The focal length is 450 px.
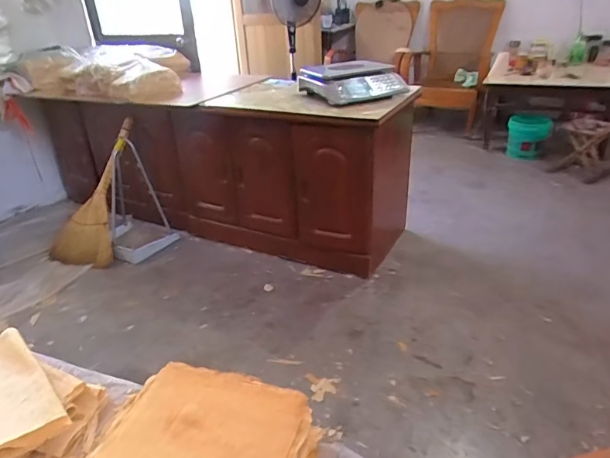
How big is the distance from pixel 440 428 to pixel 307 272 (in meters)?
0.900

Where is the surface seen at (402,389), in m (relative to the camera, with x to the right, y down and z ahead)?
(0.301, 0.493, 1.390)

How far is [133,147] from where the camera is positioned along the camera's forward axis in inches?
85.41

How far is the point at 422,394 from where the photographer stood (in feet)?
4.497

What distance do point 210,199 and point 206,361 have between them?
90.4cm

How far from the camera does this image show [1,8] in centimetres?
220.9

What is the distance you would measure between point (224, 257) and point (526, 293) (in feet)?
4.248

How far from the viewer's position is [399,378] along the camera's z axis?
1.430 metres

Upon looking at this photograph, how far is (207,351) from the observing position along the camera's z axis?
156.6 centimetres

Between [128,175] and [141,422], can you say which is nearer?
[141,422]

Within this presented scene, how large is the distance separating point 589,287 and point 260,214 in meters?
1.410

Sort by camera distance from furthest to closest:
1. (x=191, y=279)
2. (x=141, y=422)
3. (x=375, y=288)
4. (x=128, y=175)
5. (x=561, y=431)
(x=128, y=175) > (x=191, y=279) > (x=375, y=288) > (x=561, y=431) > (x=141, y=422)

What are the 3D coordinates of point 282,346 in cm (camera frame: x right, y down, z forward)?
(-8.3, 43.9, 169.3)

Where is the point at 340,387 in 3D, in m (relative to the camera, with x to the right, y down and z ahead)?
(0.113, 0.497, 1.420)

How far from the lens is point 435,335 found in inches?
63.12

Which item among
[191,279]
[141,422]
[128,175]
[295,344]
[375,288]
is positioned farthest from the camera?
[128,175]

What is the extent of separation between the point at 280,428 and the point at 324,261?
136.1 cm

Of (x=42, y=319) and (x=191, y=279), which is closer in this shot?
(x=42, y=319)

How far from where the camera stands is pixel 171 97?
2138mm

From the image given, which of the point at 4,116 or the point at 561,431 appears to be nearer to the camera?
the point at 561,431

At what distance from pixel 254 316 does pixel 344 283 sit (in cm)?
43.2

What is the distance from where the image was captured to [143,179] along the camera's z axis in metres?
2.308

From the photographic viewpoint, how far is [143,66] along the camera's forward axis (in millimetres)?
2042
